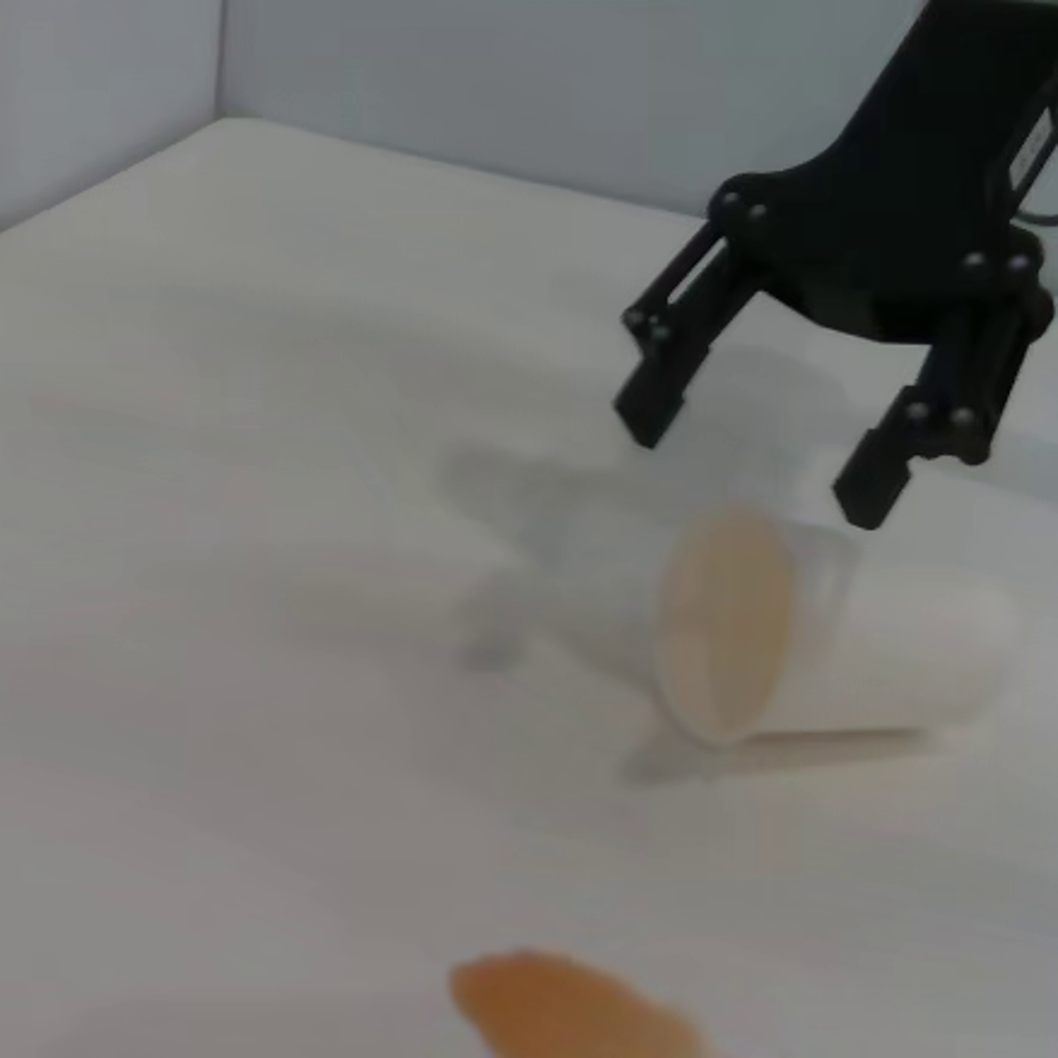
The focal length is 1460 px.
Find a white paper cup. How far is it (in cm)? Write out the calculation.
Location: (791, 635)
Edges: (661, 629), (1023, 629)
Size in the image = 1023 - 661 = 362 px
True size ~ 10.9 cm
Distance = focal length * true size / size in the image = 1460 * 10.9 / 362 = 44.0 cm
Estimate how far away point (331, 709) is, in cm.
43.7
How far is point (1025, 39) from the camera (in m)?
0.411
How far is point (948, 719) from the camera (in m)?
0.451
